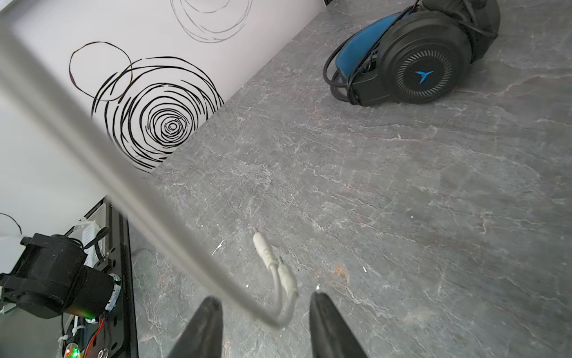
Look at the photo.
[INFO] range offset the point at [353, 130] behind the black headset at pixel [422, 57]: 0.091 metres
[INFO] extra depth of the point at [24, 32] over the point at [349, 296]: 0.153 metres
[INFO] far object the table at pixel [426, 227] vs the point at [169, 33]: the point at [169, 33]
